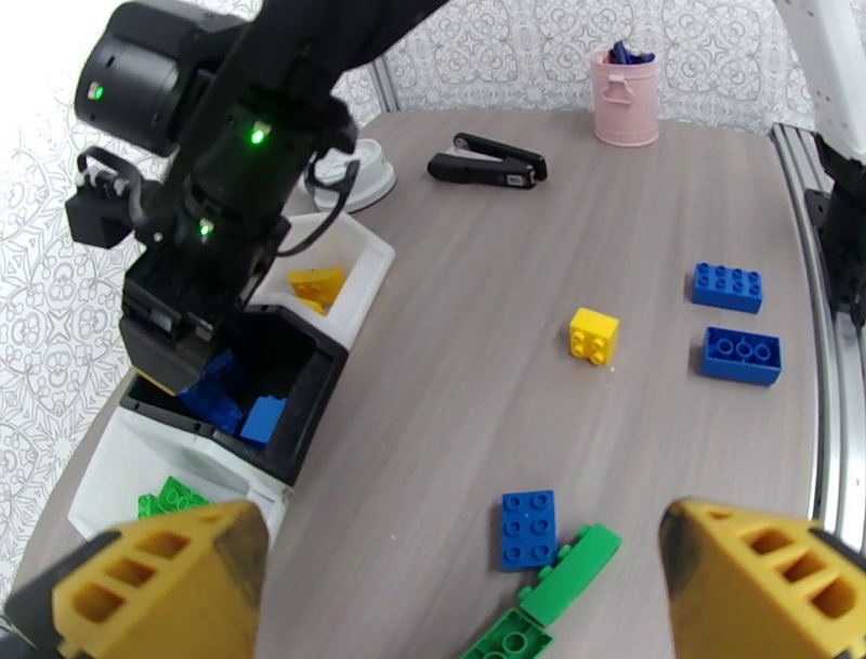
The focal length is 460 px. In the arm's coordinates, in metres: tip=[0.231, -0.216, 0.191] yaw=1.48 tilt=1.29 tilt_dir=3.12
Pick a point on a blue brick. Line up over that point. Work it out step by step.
Blue brick: pixel (528, 528)
Where the gripper would land: (525, 613)
Gap right in the picture ~ 0.004 m
Gap up in the picture ~ 0.055 m
Picture right, in the arm's axes = (cos(yaw), sin(yaw)) = (cos(1.48), sin(1.48)) = (0.091, 0.996)
Picture up, in the arm's axes = (-sin(yaw), cos(yaw)) = (-0.996, 0.091)
Move = gap right * picture right + gap up * picture up = 0.004 * (0.091, 0.996) + 0.055 * (-0.996, 0.091) = (-0.054, 0.009) m
Goal = tip + move = (0.231, -0.216) + (-0.054, 0.009) = (0.177, -0.207) m
Distance to move = sqrt((-0.054)**2 + 0.009**2) = 0.055 m
Lined up before the move (within 0.02 m)? 0.055 >= 0.02, so no
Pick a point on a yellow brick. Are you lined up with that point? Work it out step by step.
Yellow brick: pixel (594, 335)
Where the gripper would land: (525, 613)
Gap right in the picture ~ 0.067 m
Gap up in the picture ~ 0.182 m
Picture right, in the arm's axes = (cos(yaw), sin(yaw)) = (cos(1.48), sin(1.48)) = (0.091, 0.996)
Picture up, in the arm's axes = (-sin(yaw), cos(yaw)) = (-0.996, 0.091)
Move = gap right * picture right + gap up * picture up = 0.067 * (0.091, 0.996) + 0.182 * (-0.996, 0.091) = (-0.175, 0.083) m
Goal = tip + move = (0.231, -0.216) + (-0.175, 0.083) = (0.056, -0.133) m
Distance to move = sqrt((-0.175)**2 + 0.083**2) = 0.194 m
Lined up (within 0.02 m)? 0.194 >= 0.02, so no
